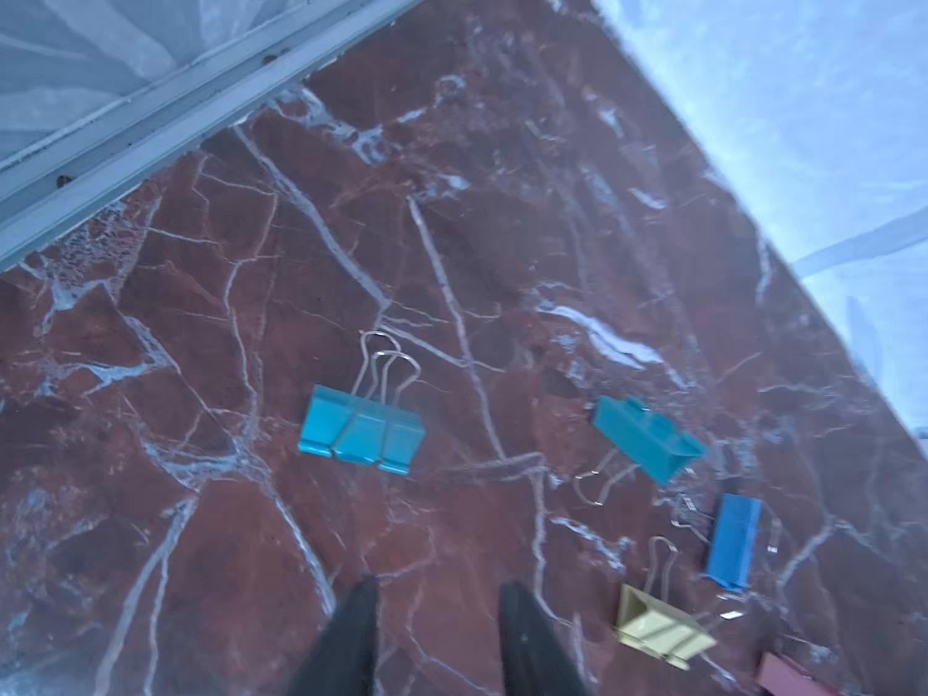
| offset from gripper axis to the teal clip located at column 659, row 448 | 11.0 centimetres to the right; 3.9 centimetres down |
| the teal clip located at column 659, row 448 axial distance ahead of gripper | 10.5 centimetres |
